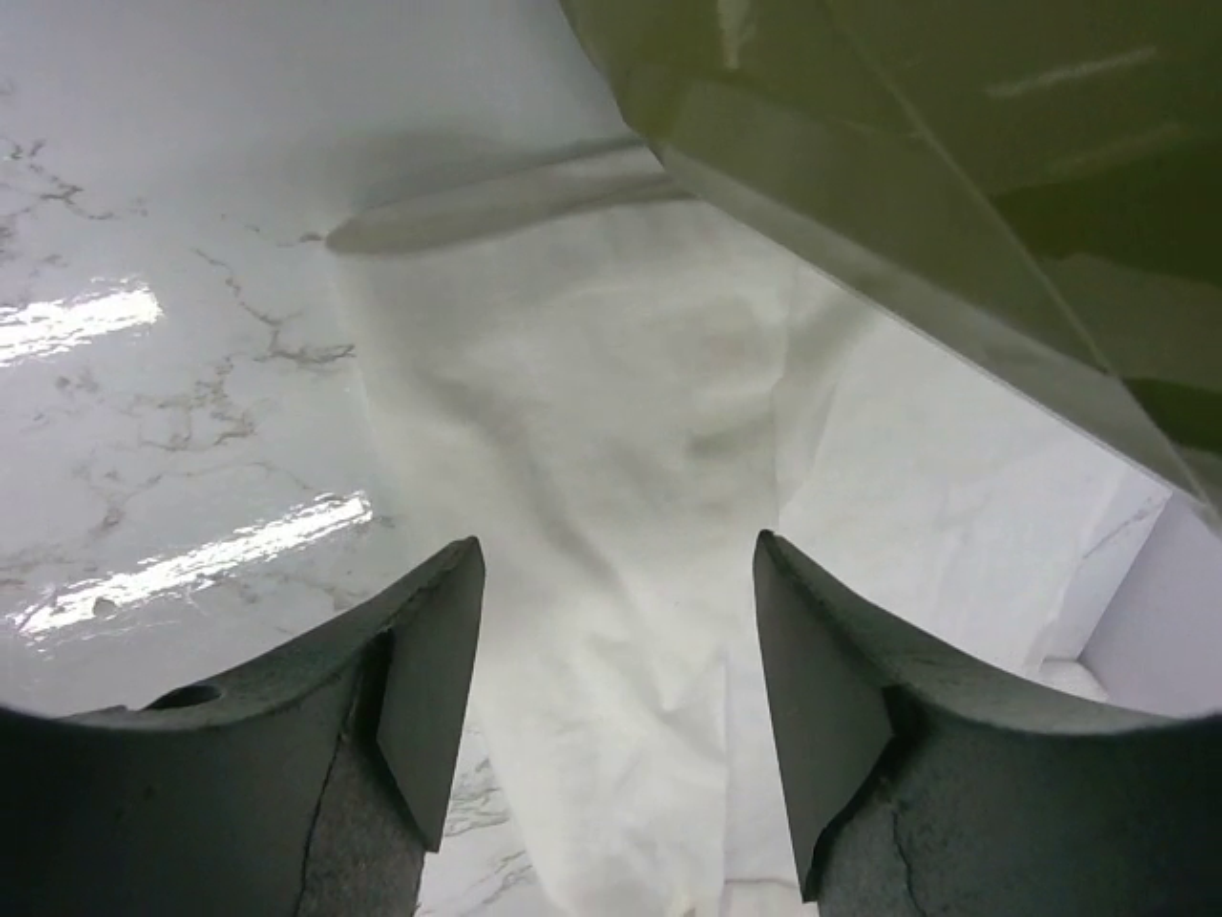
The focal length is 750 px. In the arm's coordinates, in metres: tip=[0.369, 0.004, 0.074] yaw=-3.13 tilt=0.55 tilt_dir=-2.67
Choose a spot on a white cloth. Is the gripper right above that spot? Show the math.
White cloth: at (617, 386)
Going straight down, the gripper lands at: (496, 405)
Error right in the picture ≈ 0.035 m
Error up in the picture ≈ -0.004 m
Picture right, in the arm's axes = (cos(yaw), sin(yaw)) = (cos(-3.13), sin(-3.13)) = (-1.000, -0.012)
Picture up, in the arm's axes = (-sin(yaw), cos(yaw)) = (0.012, -1.000)
Move = error right × picture right + error up × picture up = 0.035 × (-1.000, -0.012) + (-0.004) × (0.012, -1.000) = (-0.035, 0.004) m
Target = tip + move = (0.369, 0.004) + (-0.035, 0.004) = (0.334, 0.008) m
Length of the move = √((-0.035)² + 0.004²) = 0.035 m
Lined up (within 0.02 m)? 0.035 ≥ 0.02, so no
